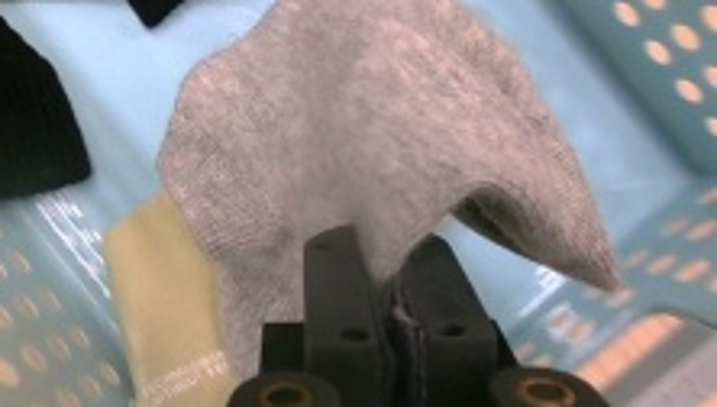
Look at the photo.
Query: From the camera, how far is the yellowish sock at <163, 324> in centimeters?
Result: About 21.3 cm
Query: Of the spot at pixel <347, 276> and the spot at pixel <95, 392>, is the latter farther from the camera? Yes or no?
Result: Yes
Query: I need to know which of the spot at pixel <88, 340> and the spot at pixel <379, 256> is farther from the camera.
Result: The spot at pixel <88, 340>
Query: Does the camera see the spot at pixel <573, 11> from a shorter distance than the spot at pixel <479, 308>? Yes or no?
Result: No
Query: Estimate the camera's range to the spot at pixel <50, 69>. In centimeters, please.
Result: About 23.2 cm
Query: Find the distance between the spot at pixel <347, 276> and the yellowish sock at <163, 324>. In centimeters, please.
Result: About 13.5 cm
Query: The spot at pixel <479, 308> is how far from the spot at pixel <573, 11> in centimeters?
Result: About 18.1 cm
